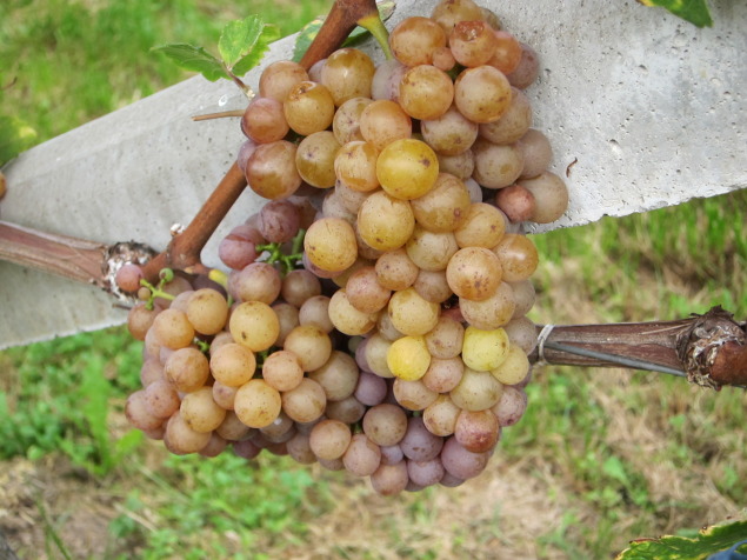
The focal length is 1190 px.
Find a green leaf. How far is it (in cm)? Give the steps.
Pixel: (194, 60)
Edge pixels: (153, 47), (229, 75)
Apparent size = sqrt((229 - 153)**2 + (75 - 47)**2) = 81 px
True size ~ 2.2 cm
Distance = focal length * true size / apparent size = 1190 * 2.2 / 81 = 32.3 cm
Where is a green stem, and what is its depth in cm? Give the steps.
Pixel: (377, 32)
Edge pixels: (367, 15), (393, 57)
Apparent size = sqrt((393 - 367)**2 + (57 - 15)**2) = 49 px
True size ~ 1.2 cm
Distance = focal length * true size / apparent size = 1190 * 1.2 / 49 = 29.1 cm
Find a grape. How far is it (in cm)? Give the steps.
Pixel: (407, 168)
Edge pixels: (377, 164), (438, 173)
Apparent size = sqrt((438 - 377)**2 + (173 - 164)**2) = 62 px
True size ~ 1.4 cm
Distance = focal length * true size / apparent size = 1190 * 1.4 / 62 = 26.9 cm
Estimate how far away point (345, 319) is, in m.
0.30
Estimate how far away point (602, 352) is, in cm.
32.4
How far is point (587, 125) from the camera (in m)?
0.30
